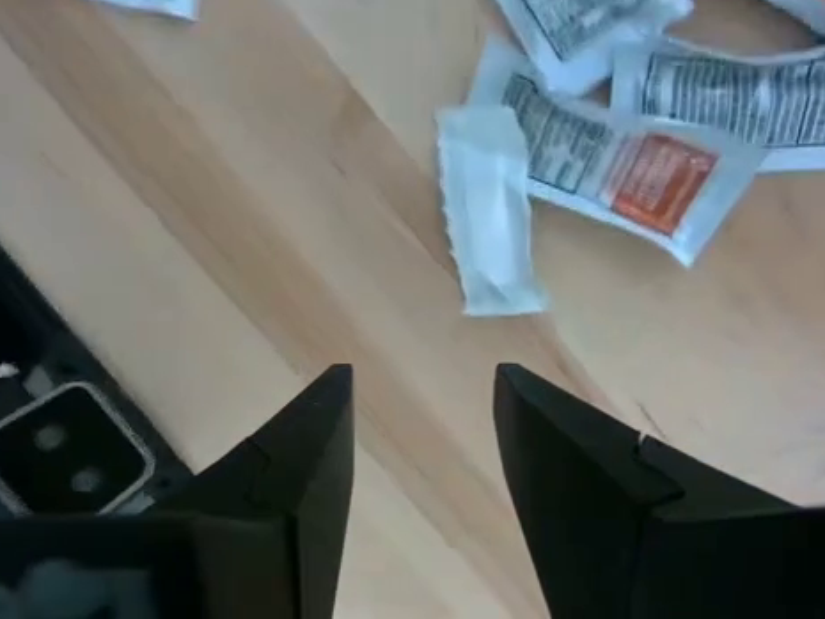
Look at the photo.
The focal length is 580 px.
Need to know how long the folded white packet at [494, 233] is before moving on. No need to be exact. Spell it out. fifty-six millimetres
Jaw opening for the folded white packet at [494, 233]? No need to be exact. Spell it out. twenty-two millimetres
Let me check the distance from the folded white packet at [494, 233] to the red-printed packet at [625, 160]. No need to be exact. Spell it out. thirty-six millimetres
